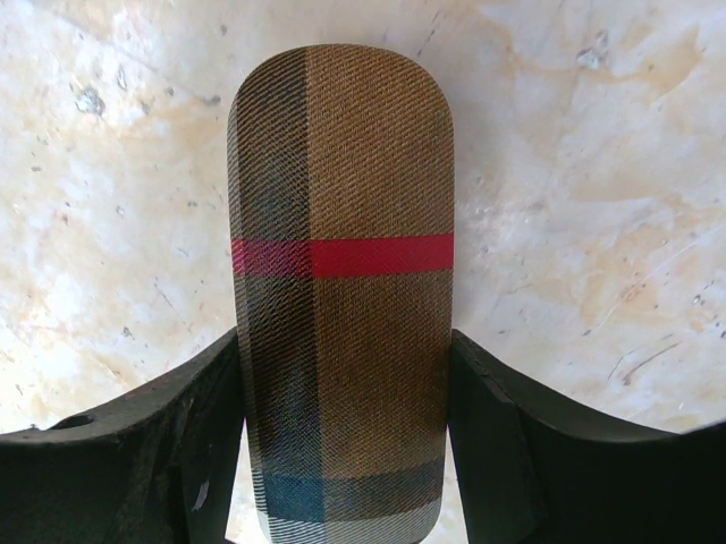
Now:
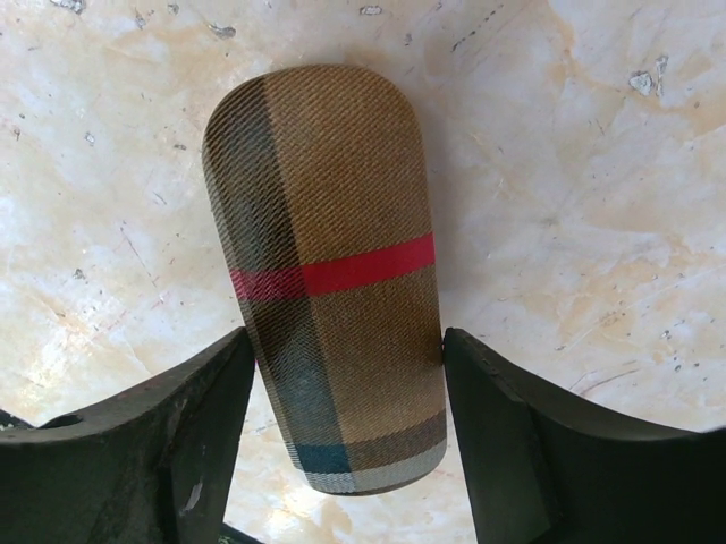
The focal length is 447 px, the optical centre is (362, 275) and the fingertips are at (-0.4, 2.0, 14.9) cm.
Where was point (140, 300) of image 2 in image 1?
[179, 348]
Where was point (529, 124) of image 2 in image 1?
[492, 119]
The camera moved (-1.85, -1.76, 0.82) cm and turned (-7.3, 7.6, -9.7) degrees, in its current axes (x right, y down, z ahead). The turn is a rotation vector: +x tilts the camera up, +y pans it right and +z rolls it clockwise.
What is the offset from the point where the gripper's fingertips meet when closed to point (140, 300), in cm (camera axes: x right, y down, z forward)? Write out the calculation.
Same point in image 1: (179, 348)
Lens distortion: small
With the camera's turn undone = (179, 348) rotated by (7.3, -7.6, 9.7) degrees = (102, 255)
Shift in y = 255 - 300 = -45 px
Pixels from centre = 255 - 275 = -20 px
Depth = (focal length * move down - pixels from centre * move ahead) / shift = (447 * (-1.76) - (-20) * 0.82) / (-45) = (-786.72 - (-16.4)) / (-45) = -770.32 / (-45) = 17.1 cm
Right of the camera = (x - centre x) * depth / focal length = (140 - 362) * 17.1 / 447 = -8.5 cm
Down from the camera = (y - centre y) * depth / focal length = (300 - 275) * 17.1 / 447 = 1.0 cm
From the fingertips = (right, down, depth) - fingertips = (-8.5, 1.0, 17.1) - (-0.4, 2.0, 14.9) = (-8.1, -1.0, 2.2) cm
Between the fingers? no
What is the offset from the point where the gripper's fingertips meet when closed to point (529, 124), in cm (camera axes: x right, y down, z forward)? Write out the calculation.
Same point in image 1: (492, 119)
Lens distortion: small
With the camera's turn undone = (492, 119) rotated by (7.3, -7.6, 9.7) degrees = (464, 79)
Shift in x = 464 - 529 = -65 px
Pixels from centre = 464 - 362 = 102 px
Depth = (focal length * move right - pixels from centre * move ahead) / shift = (447 * (-1.85) - 102 * 0.82) / (-65) = (-826.95 - 83.64) / (-65) = -910.59 / (-65) = 14.0 cm
Right of the camera = (x - centre x) * depth / focal length = (529 - 362) * 14.0 / 447 = 5.2 cm
Down from the camera = (y - centre y) * depth / focal length = (124 - 275) * 14.0 / 447 = -4.7 cm
From the fingertips = (right, down, depth) - fingertips = (5.2, -4.7, 14.0) - (-0.4, 2.0, 14.9) = (5.6, -6.7, -0.9) cm
Between the fingers? no
